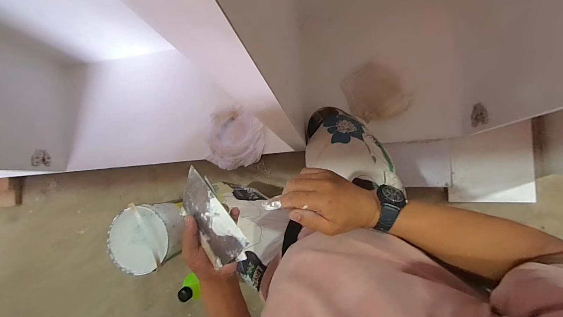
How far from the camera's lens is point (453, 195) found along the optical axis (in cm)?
68.7

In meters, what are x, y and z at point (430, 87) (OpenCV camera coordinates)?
(0.393, -0.187, 0.681)

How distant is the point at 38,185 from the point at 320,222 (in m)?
1.026

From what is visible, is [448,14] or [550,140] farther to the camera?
[550,140]

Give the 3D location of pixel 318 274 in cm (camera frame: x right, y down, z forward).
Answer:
(4.6, 14.3, 31.8)

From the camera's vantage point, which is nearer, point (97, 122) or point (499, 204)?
point (499, 204)

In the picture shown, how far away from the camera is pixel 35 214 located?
88.6cm

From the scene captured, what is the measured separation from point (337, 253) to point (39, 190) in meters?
1.047

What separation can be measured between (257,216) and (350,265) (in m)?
0.313

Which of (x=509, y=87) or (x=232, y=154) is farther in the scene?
(x=232, y=154)

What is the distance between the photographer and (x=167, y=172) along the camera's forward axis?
34.10 inches

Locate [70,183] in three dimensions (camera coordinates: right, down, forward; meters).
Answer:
(-0.716, 0.084, 0.876)

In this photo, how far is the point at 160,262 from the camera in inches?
24.25

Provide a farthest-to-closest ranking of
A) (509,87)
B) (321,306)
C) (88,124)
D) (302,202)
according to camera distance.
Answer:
(88,124) → (509,87) → (302,202) → (321,306)

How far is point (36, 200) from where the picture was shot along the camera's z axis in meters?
0.877

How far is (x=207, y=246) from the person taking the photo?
1.290ft

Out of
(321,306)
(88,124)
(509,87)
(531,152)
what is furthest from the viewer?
(88,124)

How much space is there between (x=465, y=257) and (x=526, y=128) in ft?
1.815

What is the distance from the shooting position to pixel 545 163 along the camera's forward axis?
67.5 cm

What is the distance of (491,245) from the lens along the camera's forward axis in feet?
0.963

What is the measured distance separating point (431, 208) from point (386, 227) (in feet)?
0.214

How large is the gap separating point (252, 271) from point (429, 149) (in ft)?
1.805

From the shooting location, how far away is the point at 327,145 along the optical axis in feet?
1.902
